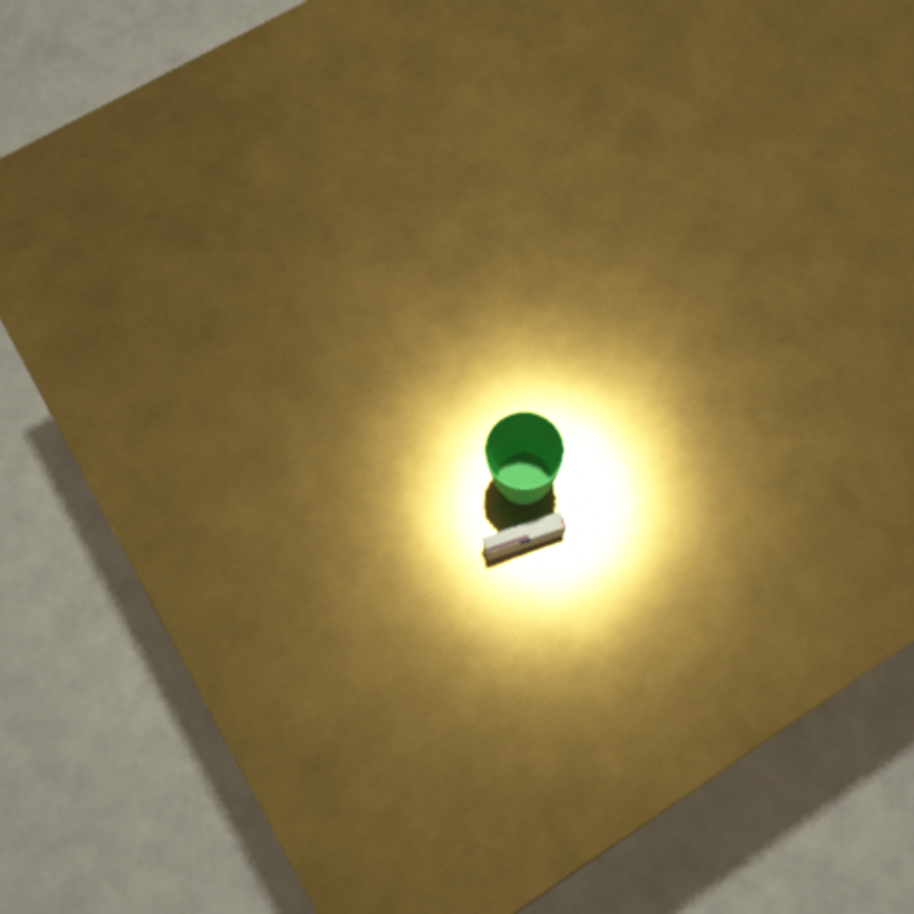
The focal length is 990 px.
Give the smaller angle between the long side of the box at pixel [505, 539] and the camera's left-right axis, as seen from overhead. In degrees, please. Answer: 18
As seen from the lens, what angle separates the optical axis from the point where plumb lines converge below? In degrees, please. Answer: 16
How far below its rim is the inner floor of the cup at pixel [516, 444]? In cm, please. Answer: 10.1
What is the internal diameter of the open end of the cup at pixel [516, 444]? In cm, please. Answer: 7.0
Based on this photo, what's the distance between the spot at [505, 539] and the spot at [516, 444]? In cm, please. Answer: 9.7
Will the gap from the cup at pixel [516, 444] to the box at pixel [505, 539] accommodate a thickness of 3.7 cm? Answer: no
